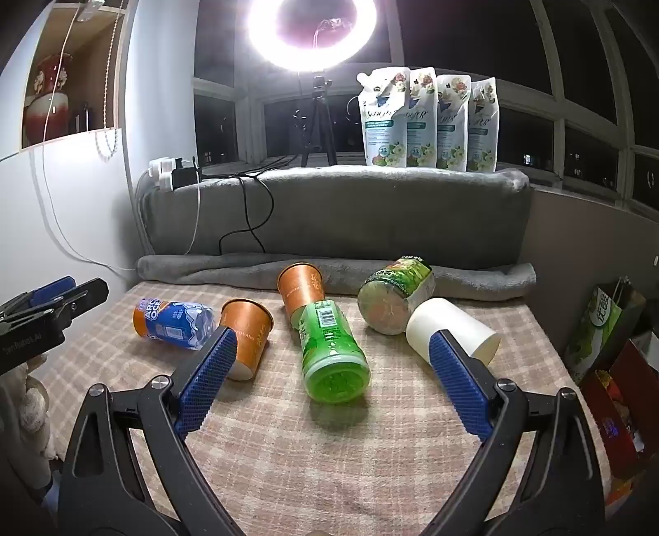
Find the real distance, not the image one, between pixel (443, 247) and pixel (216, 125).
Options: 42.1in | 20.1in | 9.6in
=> 42.1in
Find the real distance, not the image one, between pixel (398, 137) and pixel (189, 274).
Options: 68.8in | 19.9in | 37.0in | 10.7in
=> 19.9in
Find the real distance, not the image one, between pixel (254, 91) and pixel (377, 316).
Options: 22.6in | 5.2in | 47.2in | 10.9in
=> 47.2in
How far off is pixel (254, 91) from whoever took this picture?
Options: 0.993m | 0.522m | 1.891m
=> 0.993m
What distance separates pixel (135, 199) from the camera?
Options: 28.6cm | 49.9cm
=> 49.9cm
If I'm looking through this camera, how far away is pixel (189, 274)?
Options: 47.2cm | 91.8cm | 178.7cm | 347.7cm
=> 47.2cm
